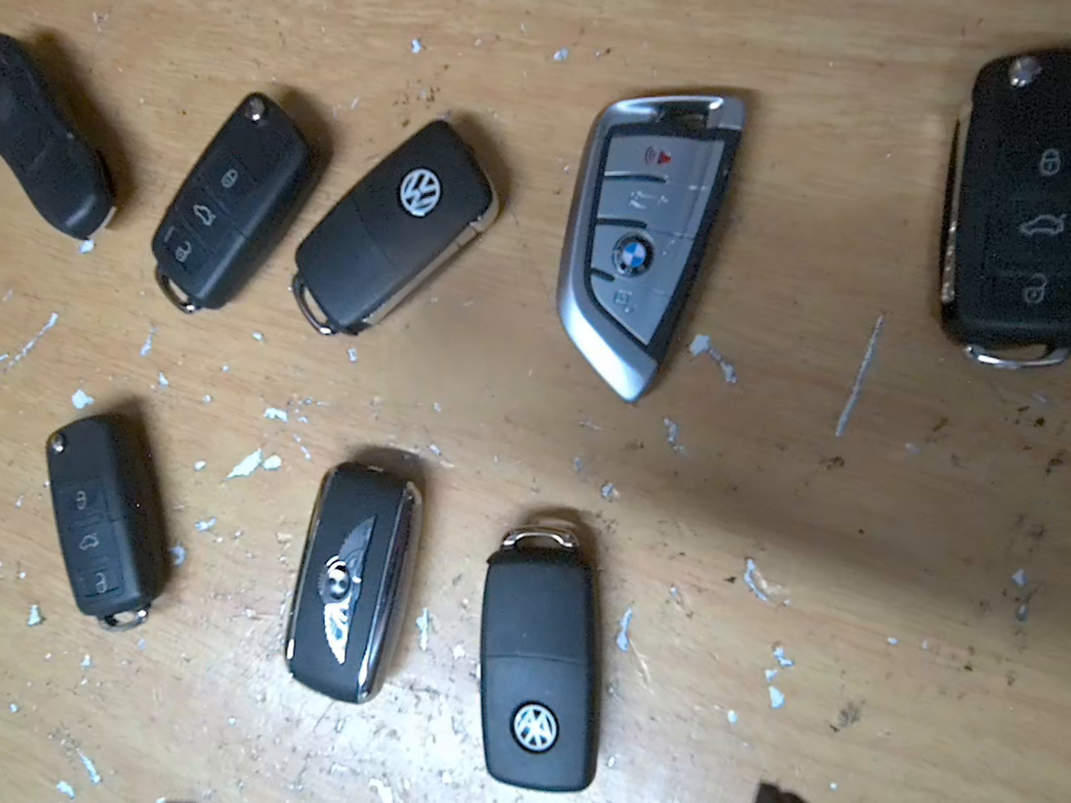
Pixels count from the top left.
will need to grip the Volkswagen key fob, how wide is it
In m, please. 0.032 m
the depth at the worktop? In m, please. 0.172 m
